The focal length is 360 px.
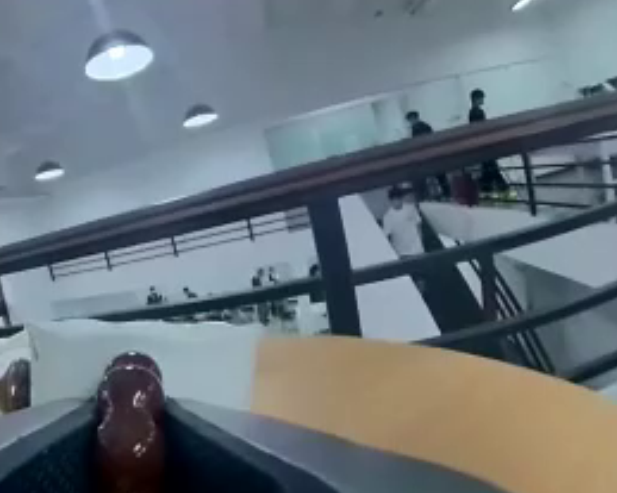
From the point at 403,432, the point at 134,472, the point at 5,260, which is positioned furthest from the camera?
the point at 5,260

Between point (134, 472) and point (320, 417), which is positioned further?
point (320, 417)

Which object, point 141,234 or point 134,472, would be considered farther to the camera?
point 141,234

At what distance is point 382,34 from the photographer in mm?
5536

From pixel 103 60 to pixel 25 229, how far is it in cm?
517.8

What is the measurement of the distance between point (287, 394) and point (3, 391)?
282 mm

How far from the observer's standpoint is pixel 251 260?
6.176m

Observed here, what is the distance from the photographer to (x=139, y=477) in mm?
71

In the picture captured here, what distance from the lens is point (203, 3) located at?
366.2cm

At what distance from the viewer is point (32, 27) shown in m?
2.529

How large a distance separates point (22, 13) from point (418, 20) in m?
5.658

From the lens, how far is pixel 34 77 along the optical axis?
130.79 inches

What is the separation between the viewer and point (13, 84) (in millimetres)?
3206

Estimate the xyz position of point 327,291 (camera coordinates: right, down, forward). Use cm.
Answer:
(3.8, 8.8, 74.9)

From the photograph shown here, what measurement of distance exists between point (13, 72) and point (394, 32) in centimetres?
558.7

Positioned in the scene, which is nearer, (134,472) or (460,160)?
(134,472)

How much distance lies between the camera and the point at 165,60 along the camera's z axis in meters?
4.506

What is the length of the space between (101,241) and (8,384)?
0.548 meters

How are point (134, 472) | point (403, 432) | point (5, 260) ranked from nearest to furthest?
point (134, 472), point (403, 432), point (5, 260)

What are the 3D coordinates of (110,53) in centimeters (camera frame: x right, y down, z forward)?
(-116.8, -128.2, 190.8)

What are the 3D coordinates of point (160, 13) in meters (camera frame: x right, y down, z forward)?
(-1.464, -2.731, 3.486)

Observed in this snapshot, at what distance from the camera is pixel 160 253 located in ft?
19.841

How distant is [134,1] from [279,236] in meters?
4.131
